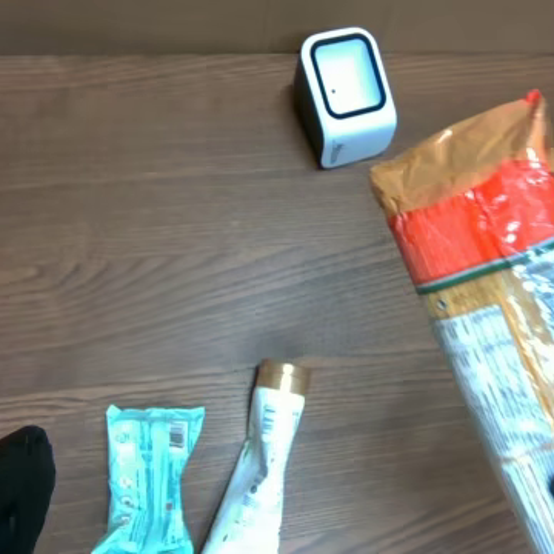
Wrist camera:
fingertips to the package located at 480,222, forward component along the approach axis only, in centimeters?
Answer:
16.4
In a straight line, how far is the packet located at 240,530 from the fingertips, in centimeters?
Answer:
38.3
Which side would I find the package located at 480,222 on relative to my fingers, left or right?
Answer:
right
